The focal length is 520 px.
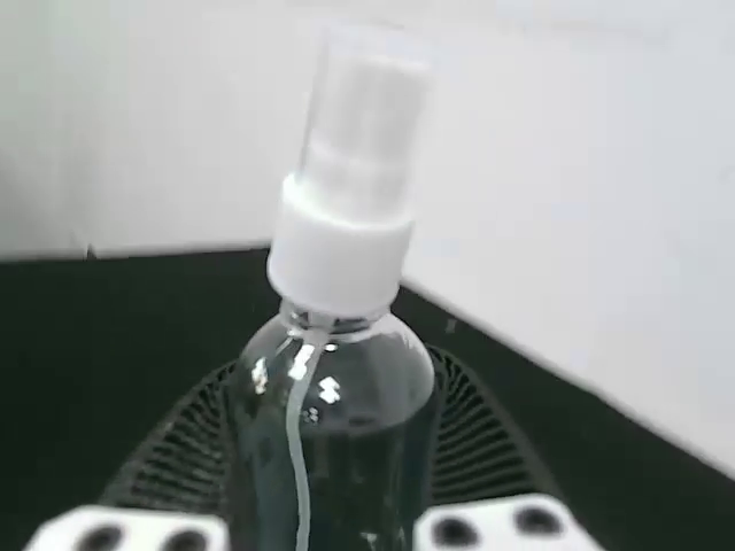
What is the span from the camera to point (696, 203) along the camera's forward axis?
12.43 inches

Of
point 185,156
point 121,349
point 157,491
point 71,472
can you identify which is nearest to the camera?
point 157,491

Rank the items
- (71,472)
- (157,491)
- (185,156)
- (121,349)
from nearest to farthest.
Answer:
(157,491) → (71,472) → (121,349) → (185,156)

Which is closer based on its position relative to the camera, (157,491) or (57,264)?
(157,491)

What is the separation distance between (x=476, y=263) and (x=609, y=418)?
0.159 meters

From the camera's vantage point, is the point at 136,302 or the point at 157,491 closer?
the point at 157,491

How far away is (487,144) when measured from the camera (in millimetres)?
416

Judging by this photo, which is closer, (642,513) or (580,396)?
(642,513)

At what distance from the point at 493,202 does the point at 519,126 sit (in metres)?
0.060

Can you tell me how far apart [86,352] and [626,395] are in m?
0.333

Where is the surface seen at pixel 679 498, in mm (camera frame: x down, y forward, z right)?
(115, 262, 160)

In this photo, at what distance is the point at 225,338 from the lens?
31.2cm

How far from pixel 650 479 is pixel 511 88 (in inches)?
11.00

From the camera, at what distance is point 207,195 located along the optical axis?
0.788 metres

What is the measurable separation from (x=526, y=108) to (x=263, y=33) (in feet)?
1.250

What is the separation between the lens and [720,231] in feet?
1.010

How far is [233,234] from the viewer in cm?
73.5

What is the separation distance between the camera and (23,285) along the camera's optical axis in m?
0.318

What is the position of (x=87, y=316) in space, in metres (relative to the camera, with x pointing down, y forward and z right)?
(0.027, 0.303, -0.158)

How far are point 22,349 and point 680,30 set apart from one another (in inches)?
16.21

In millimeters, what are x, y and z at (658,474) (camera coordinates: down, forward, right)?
(108, 277, 158)

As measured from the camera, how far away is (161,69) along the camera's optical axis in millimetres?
870

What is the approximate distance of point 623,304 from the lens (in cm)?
35.2
